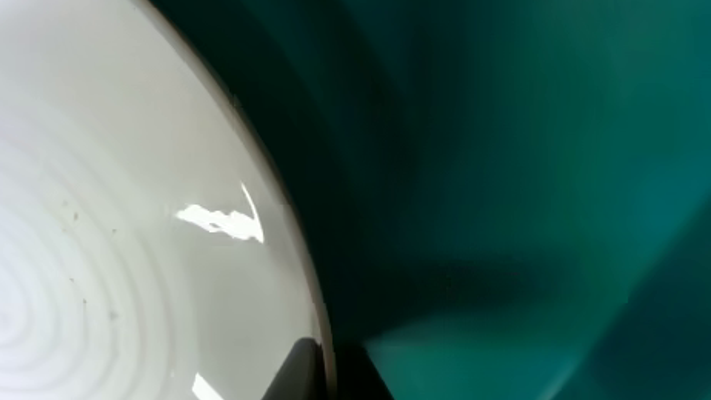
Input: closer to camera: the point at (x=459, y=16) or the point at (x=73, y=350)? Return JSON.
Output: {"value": "point at (x=459, y=16)"}
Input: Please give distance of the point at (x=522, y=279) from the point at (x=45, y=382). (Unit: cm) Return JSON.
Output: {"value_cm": 11.1}
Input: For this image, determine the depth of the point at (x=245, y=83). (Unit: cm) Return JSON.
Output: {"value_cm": 8.4}
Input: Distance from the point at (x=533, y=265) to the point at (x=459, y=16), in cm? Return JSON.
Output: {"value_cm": 4.6}
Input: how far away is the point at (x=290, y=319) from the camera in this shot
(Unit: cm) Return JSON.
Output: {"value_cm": 9.7}
